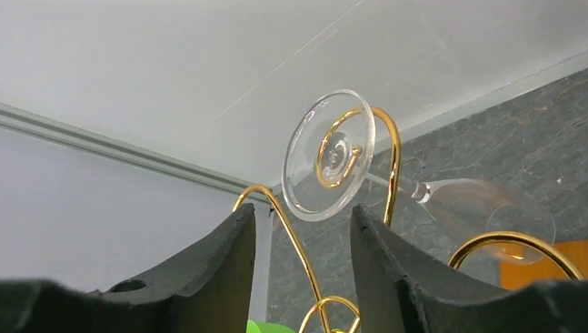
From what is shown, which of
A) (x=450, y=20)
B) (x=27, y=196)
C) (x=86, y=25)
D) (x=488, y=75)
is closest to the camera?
(x=450, y=20)

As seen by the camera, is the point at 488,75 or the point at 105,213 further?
the point at 105,213

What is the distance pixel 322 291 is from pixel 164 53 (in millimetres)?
452

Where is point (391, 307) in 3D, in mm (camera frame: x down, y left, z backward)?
(26, -18, -72)

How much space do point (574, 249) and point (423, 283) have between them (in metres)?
0.40

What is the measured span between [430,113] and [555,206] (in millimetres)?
228

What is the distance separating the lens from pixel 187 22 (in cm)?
46.2

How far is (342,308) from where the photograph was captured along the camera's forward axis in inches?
24.65

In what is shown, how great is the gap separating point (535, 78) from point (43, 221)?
77.0cm

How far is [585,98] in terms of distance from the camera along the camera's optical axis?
1.398 ft

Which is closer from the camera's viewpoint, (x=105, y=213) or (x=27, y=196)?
(x=27, y=196)

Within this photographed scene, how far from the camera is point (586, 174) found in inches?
15.92

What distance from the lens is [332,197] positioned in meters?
0.20

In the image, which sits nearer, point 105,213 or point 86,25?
point 86,25

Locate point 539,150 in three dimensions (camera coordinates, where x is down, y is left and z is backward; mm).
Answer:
(-19, -289, -450)

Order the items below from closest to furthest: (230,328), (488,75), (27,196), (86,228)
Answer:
(230,328) < (488,75) < (27,196) < (86,228)

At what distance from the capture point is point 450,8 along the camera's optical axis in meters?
0.42

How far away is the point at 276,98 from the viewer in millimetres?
597

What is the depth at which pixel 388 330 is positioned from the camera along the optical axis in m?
0.07

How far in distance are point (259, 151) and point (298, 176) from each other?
544 millimetres

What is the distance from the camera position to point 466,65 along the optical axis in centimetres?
49.7

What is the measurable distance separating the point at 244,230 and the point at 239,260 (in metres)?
0.01

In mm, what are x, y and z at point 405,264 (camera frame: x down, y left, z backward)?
(22, -25, -88)
